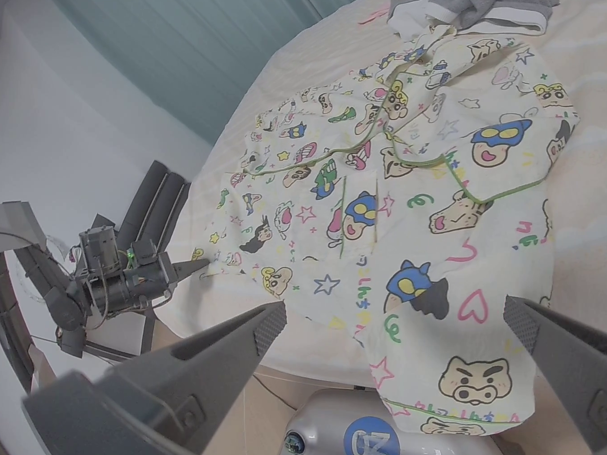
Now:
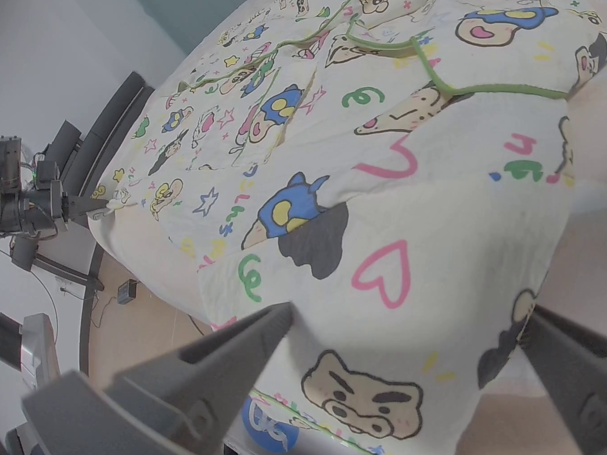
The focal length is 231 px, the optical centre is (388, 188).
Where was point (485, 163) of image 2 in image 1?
[508, 242]
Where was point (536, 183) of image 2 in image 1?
[536, 245]
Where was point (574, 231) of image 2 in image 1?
[561, 260]
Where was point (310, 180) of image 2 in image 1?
[417, 265]
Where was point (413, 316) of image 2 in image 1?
[491, 321]
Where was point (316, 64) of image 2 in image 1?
[376, 174]
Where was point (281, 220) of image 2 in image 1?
[409, 291]
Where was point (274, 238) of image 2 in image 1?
[407, 302]
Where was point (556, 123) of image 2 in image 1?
[541, 206]
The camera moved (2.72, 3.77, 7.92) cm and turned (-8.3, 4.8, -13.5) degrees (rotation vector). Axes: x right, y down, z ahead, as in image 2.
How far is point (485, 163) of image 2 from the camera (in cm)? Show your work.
Same point in image 1: (508, 242)
Lens distortion: too large to triangulate
Depth by eye ≈ 7.0 cm
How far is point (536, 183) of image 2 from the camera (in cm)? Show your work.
Same point in image 1: (536, 245)
Lens distortion: too large to triangulate
Depth by eye ≈ 6.5 cm
